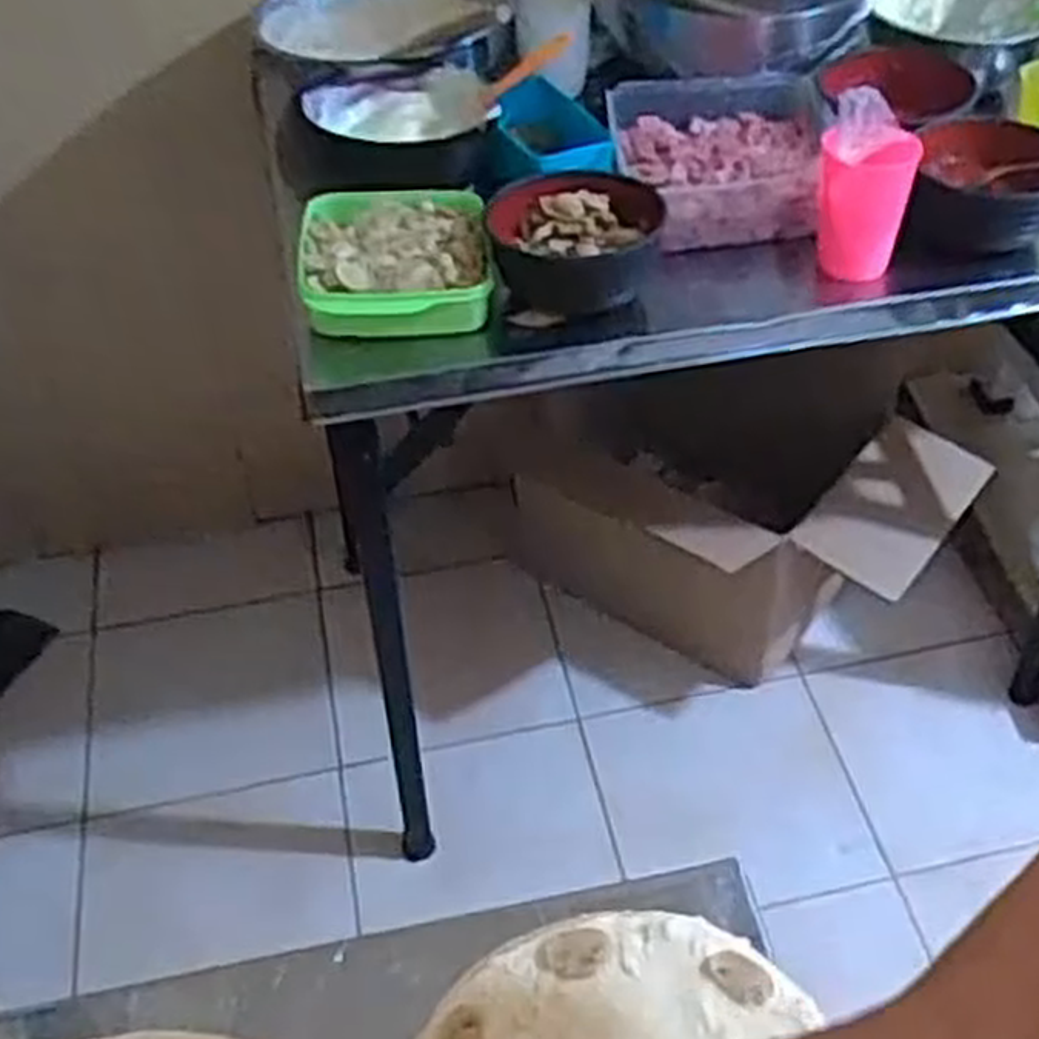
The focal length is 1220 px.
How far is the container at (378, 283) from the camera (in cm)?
96.1
